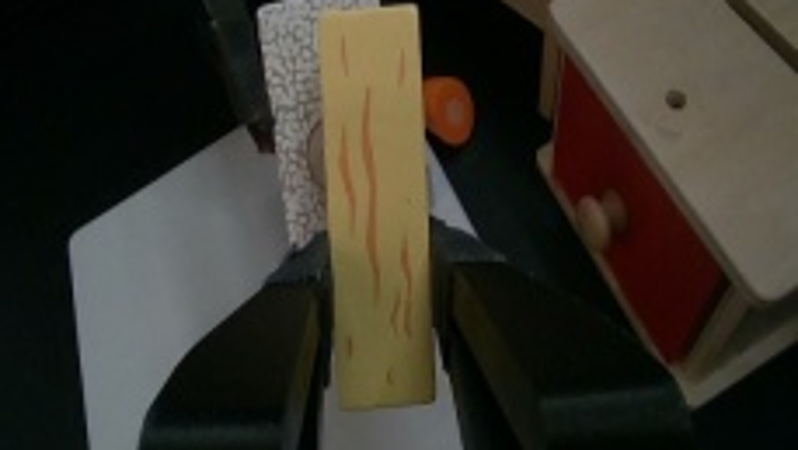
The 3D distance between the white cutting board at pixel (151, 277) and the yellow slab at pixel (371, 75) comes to 304 millimetres.
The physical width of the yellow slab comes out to 23 millimetres.
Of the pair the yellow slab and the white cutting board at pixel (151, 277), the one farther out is the white cutting board.
